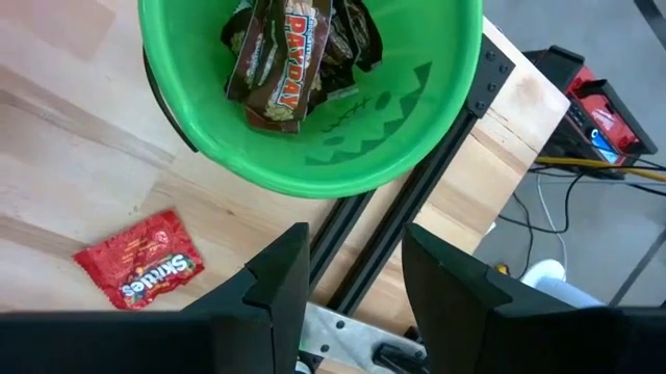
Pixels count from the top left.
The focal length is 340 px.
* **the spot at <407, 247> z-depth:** 101 millimeters
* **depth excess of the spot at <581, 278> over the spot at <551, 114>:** 1330 millimeters
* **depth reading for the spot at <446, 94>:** 195 millimeters
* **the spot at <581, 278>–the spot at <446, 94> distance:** 2006 millimeters
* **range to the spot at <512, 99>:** 357 millimeters
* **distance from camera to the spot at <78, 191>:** 267 millimeters
